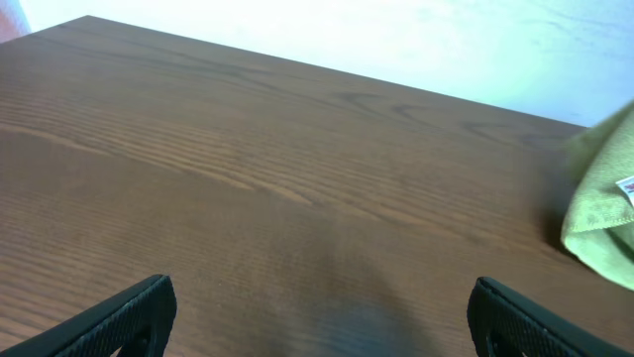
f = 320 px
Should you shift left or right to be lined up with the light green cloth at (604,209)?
Right.
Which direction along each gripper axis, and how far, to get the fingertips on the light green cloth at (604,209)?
Right 25.0 cm, down 7.4 cm and forward 16.8 cm.
